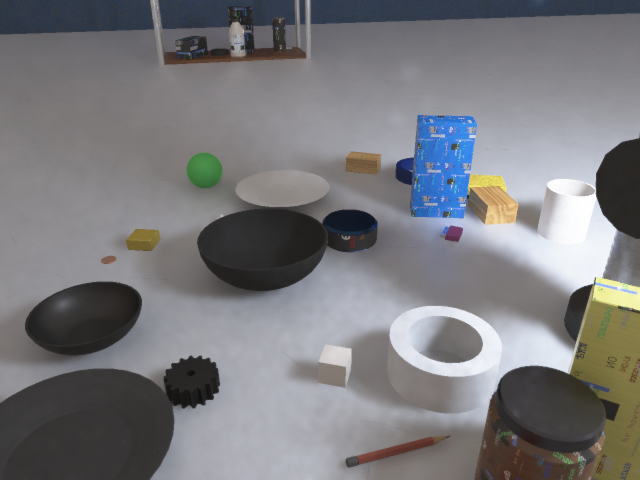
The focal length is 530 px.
Is the ball at pixel x=204, y=170 farther from the camera than the bowl at pixel x=263, y=248, or is it the other way around? Answer: the ball
Now find how far the cube at pixel x=335, y=365 is from the ball at pixel x=204, y=170. Measure in centimetres. A rough figure will do. Spell it out. Answer: fifty-five centimetres
depth check: the cube at pixel x=335, y=365 vs the jar at pixel x=541, y=428, which is farther Answer: the cube
